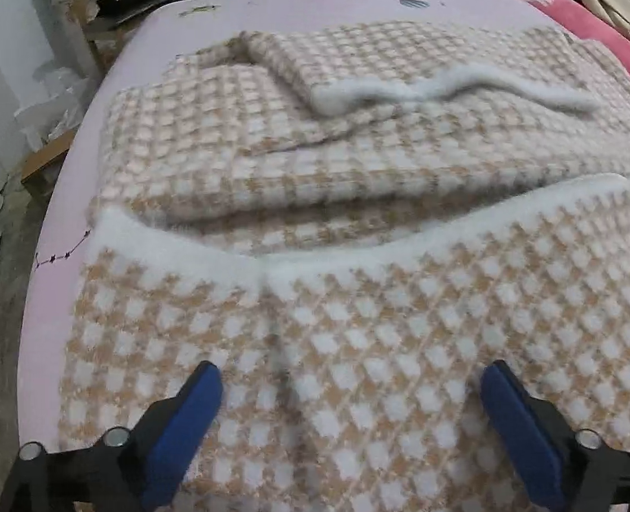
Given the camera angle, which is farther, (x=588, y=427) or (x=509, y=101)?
(x=509, y=101)

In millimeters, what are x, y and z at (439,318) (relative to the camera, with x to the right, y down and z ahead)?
(39, 20, 103)

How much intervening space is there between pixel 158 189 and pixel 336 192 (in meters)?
0.07

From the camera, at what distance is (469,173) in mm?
118

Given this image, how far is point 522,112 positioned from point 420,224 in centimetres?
8.6

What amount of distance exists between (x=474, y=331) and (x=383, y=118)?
0.330 feet

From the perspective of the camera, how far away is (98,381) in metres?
0.09

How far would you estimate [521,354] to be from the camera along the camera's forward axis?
0.09 meters

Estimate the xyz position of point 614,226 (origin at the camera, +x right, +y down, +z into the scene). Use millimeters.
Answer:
(129, -15, 109)

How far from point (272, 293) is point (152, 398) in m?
0.06

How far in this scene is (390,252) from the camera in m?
0.12

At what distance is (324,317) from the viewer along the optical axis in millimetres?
109

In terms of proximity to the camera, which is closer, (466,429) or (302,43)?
(466,429)

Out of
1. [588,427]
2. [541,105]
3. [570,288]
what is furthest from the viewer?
[541,105]

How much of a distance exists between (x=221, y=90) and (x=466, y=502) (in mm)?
201

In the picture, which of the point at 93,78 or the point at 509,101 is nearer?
the point at 509,101

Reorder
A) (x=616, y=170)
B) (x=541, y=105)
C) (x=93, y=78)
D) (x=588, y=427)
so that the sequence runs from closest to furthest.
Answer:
(x=588, y=427) → (x=616, y=170) → (x=541, y=105) → (x=93, y=78)

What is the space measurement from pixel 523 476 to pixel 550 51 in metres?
0.28

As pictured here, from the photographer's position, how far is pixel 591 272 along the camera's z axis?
96mm

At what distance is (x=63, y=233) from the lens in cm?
16.9

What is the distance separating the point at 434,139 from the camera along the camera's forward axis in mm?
137

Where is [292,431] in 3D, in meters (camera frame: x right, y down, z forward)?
(-0.008, 0.053, 0.096)

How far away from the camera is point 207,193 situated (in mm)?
124
